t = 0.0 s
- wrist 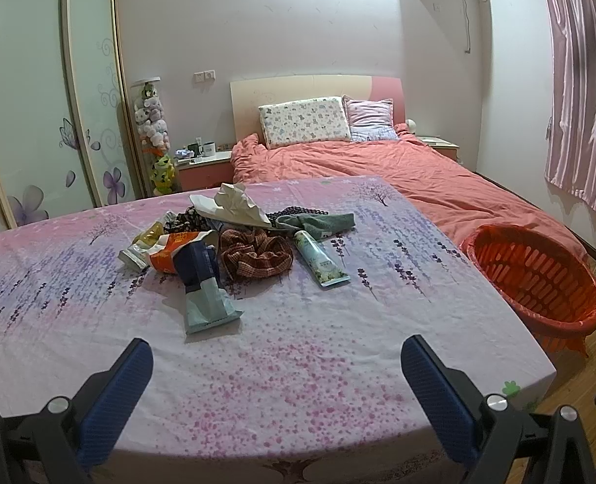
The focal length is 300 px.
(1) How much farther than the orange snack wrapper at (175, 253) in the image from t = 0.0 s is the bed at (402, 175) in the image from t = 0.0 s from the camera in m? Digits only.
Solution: 1.186
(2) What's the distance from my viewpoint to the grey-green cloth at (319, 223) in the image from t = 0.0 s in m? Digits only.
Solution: 0.422
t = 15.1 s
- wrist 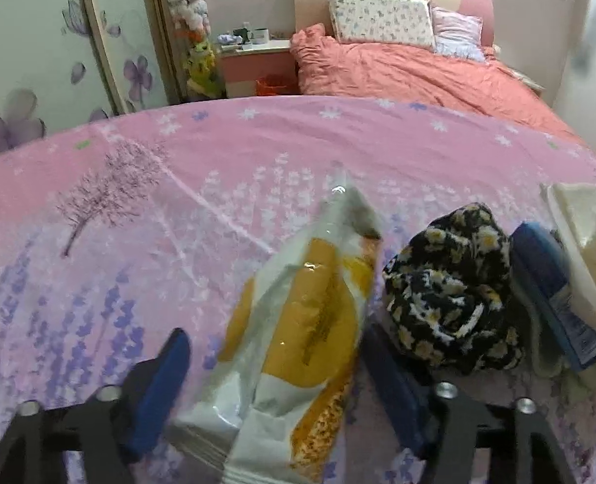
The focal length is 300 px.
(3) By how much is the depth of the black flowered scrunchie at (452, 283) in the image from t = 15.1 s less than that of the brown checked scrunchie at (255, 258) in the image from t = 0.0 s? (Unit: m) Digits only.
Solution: 0.236
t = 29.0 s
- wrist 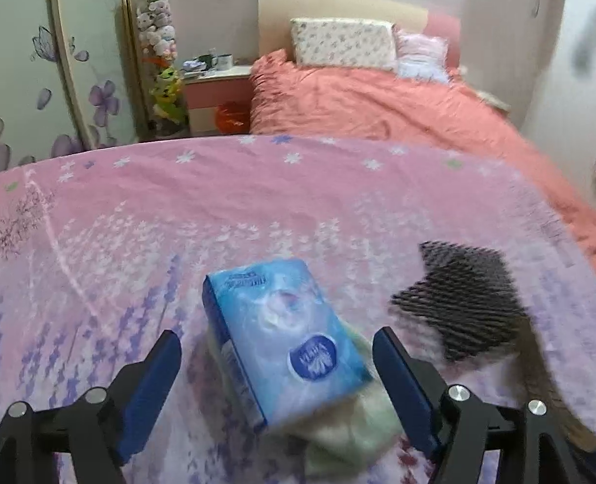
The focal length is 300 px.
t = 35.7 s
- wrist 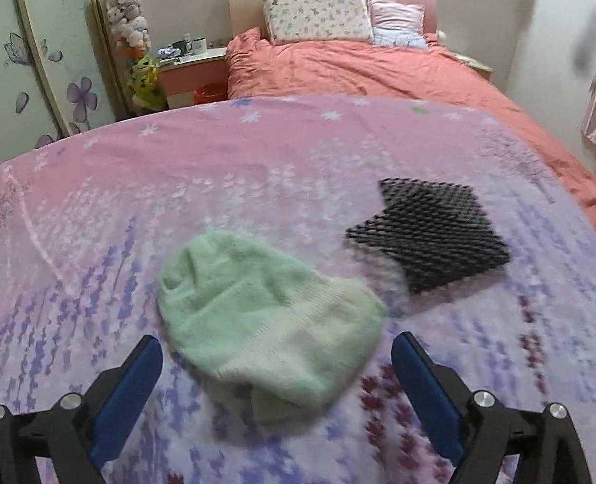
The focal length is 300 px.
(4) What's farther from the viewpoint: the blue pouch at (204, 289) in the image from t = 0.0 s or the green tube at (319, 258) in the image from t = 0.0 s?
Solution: green tube
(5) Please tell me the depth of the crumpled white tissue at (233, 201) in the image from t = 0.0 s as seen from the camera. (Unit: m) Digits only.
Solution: 0.392
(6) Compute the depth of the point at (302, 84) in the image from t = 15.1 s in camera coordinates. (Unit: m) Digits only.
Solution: 1.132
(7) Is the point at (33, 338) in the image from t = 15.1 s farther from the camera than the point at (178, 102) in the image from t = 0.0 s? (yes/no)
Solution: no
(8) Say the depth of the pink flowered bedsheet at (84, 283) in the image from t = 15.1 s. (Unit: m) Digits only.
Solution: 0.139
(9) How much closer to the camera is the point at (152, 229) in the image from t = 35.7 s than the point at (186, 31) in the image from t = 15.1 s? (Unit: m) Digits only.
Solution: 1.243
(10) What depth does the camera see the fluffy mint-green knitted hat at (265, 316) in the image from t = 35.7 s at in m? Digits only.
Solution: 0.125
